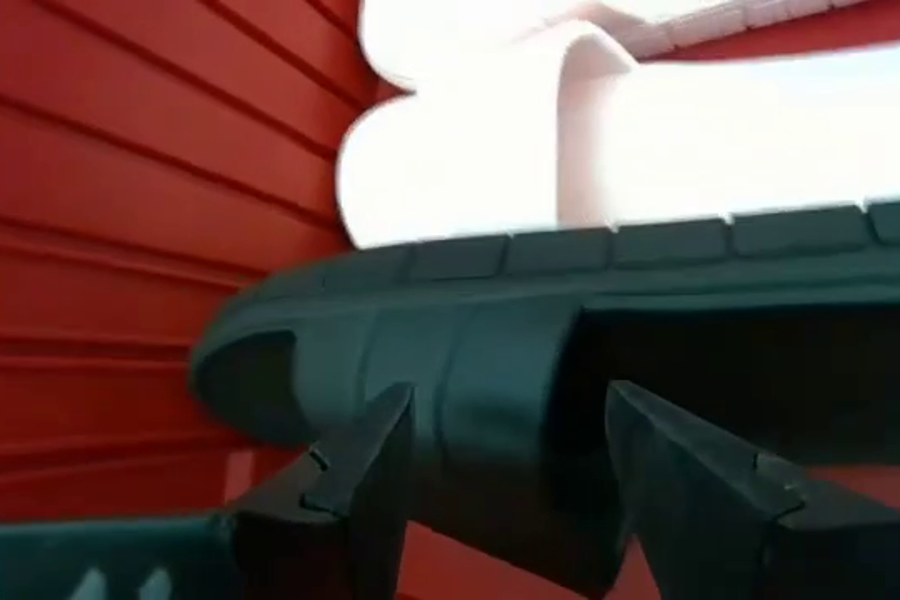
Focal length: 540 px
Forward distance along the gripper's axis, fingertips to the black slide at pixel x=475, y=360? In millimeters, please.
~23 millimetres

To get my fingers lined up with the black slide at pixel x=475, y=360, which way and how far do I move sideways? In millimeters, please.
left 7 millimetres

